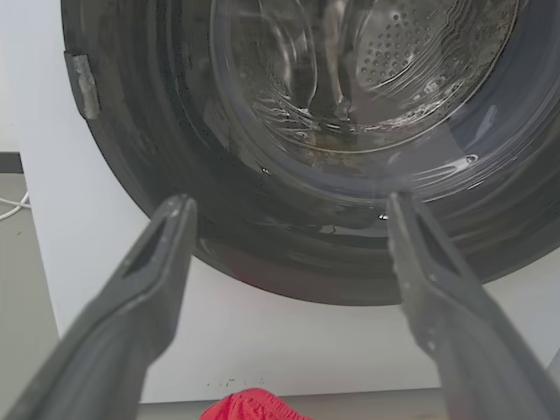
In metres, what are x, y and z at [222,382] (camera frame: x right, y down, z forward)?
(-0.071, 0.214, 0.626)

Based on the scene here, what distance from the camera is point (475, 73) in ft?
1.48

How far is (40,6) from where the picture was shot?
34.2cm

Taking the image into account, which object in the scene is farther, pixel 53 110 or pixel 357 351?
pixel 357 351

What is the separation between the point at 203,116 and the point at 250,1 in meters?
0.10

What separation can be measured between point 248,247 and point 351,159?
0.13m

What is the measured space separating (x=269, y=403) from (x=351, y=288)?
0.454 feet

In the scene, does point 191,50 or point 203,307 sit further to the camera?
point 203,307

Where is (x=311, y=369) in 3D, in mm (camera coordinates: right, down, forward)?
(40, 199, 625)

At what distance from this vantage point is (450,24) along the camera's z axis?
0.42m

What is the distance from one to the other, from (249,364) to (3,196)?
2.362 ft

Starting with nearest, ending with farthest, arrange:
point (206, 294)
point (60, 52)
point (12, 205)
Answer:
point (60, 52)
point (206, 294)
point (12, 205)

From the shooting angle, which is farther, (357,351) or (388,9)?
(357,351)

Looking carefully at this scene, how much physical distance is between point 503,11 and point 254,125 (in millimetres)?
242

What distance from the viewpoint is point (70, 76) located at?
13.64 inches

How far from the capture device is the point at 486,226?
46.5 cm

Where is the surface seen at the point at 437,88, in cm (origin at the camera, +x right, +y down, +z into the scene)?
(15.3, -11.8, 46.1)

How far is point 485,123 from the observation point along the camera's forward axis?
454mm

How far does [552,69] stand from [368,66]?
16.0cm

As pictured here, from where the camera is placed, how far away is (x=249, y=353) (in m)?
0.60

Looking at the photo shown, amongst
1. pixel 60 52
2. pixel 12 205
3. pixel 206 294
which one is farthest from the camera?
pixel 12 205

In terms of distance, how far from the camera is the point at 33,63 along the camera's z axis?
1.204 ft

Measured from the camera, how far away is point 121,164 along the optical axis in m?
0.39
